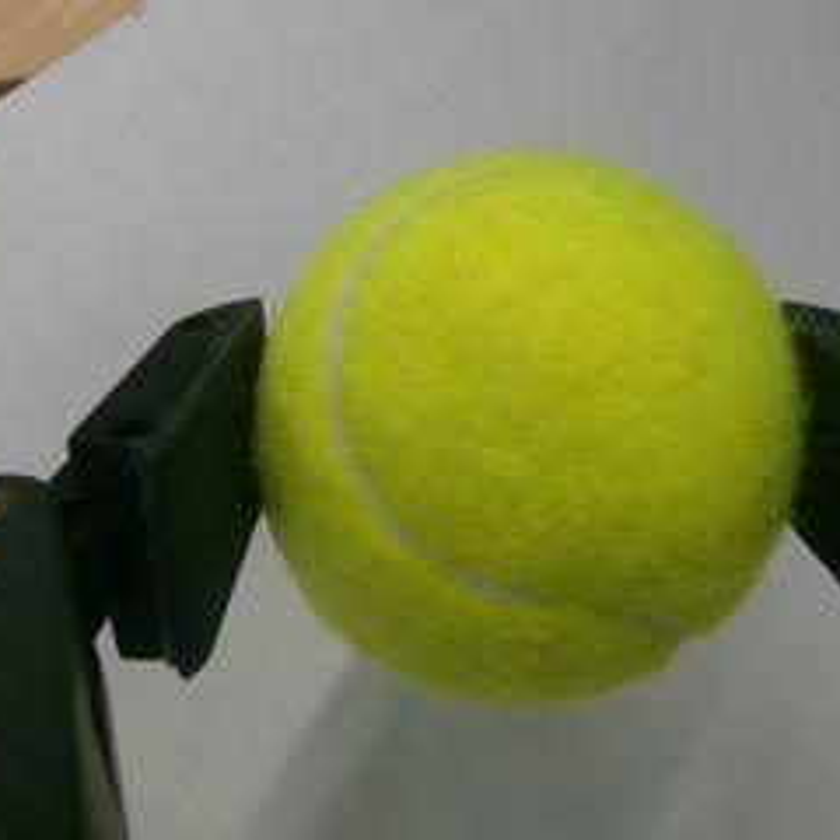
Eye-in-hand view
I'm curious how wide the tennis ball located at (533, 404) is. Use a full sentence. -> The breadth of the tennis ball located at (533, 404) is about 2.7in.
